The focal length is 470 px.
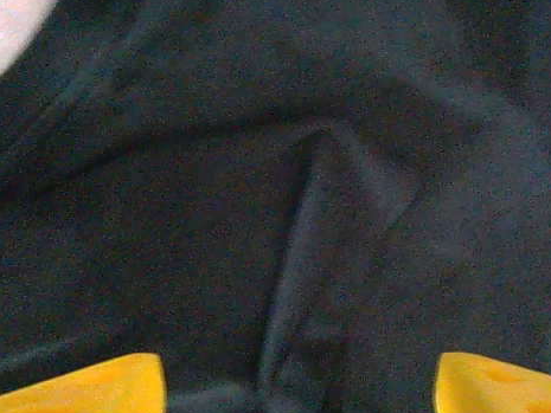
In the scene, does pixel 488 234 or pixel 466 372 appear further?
pixel 488 234

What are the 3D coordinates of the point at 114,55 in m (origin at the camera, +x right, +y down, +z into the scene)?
(-0.065, -0.061, 0.189)

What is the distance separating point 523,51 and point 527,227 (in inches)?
4.68

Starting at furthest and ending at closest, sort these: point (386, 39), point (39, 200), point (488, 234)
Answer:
point (488, 234), point (386, 39), point (39, 200)

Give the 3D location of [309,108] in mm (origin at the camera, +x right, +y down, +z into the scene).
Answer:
(17, -48, 225)

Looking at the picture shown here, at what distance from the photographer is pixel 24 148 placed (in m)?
0.18

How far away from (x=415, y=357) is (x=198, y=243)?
167 mm

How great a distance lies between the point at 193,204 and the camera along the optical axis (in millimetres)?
215

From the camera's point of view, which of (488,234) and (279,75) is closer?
(279,75)

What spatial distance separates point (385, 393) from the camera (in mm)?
291

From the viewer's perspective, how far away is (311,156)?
232 millimetres

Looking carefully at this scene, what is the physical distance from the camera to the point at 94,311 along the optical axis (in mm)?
205

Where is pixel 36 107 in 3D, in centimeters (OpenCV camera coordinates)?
(-9.3, -3.9, 18.3)

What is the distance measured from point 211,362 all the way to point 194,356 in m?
0.01

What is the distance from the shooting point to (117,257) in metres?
0.21

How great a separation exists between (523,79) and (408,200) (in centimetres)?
10.9

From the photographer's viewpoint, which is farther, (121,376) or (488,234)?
(488,234)

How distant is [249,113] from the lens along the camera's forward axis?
21.5cm

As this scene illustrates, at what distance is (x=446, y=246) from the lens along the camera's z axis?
11.29 inches

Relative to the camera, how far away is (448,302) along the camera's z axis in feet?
0.97

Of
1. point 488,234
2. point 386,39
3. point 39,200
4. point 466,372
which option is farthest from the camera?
point 488,234

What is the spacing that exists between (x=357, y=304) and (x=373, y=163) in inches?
3.21

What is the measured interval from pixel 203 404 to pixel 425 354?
14.8 centimetres
